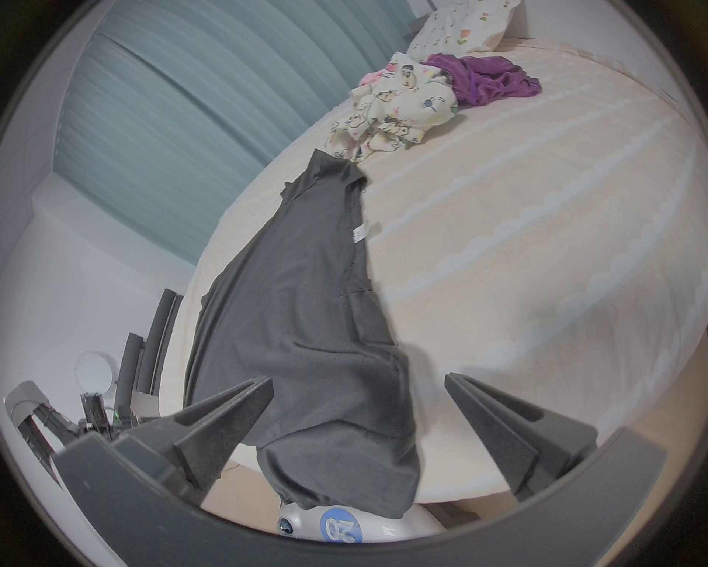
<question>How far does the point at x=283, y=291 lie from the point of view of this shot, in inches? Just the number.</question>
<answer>10.0</answer>
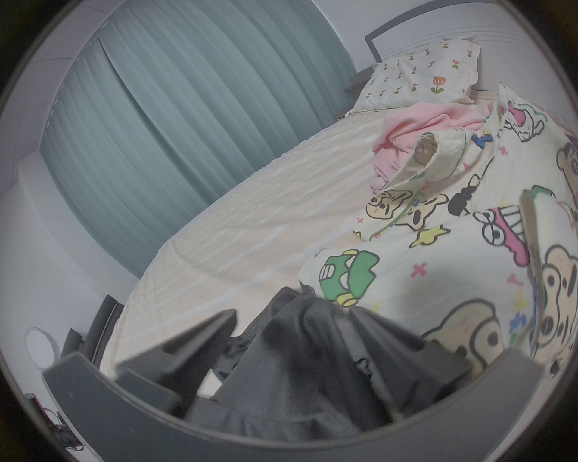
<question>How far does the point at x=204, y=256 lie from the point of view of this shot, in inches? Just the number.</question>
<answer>14.8</answer>
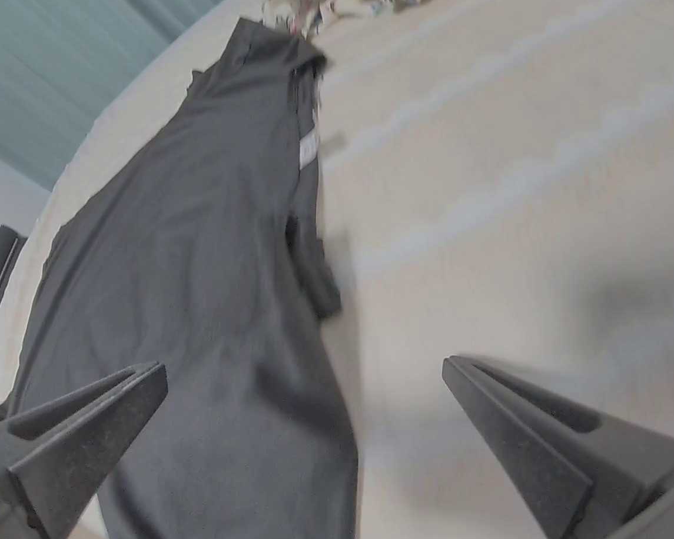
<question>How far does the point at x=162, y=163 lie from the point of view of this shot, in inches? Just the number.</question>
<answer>11.6</answer>
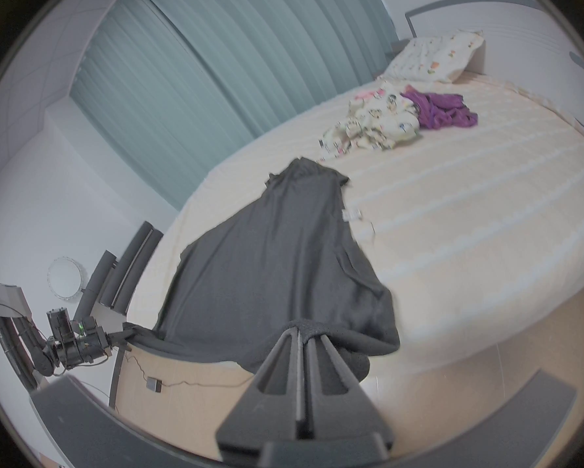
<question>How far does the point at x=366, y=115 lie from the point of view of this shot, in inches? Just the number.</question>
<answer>13.5</answer>
